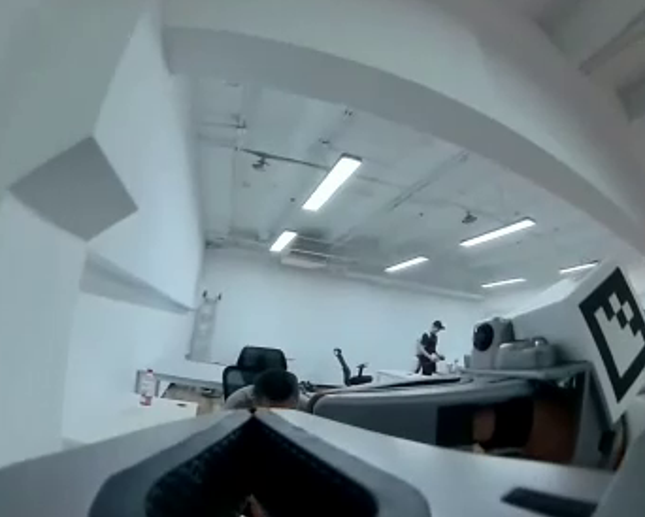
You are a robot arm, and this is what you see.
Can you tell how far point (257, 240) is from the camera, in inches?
~203.6 in
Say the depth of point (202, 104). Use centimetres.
~225.2 cm
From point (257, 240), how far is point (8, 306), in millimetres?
~4864 mm
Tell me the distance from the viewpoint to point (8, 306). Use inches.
~14.1 in
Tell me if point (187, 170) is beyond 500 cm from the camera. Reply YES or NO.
NO
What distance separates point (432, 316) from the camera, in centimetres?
~571.1 cm
